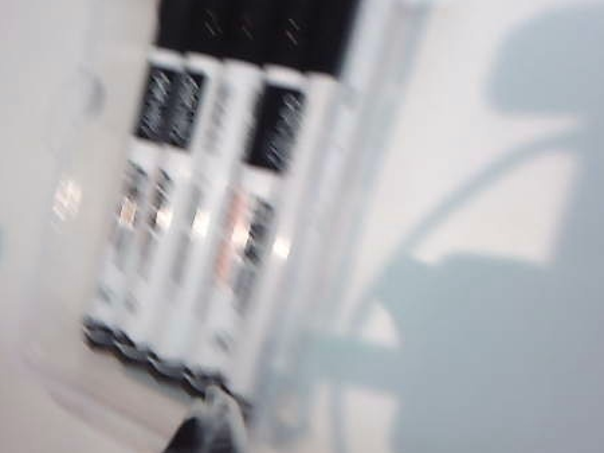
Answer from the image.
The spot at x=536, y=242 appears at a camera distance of 6.7 in.
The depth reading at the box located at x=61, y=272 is 9.7 in.
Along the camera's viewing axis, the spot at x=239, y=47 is 7.4 in out.
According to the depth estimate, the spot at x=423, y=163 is 7.2 in from the camera.
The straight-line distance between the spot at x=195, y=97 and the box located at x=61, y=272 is 4.0 in.
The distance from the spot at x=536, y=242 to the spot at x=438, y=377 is 1.9 in.
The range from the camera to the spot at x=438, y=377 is 7.2 in.
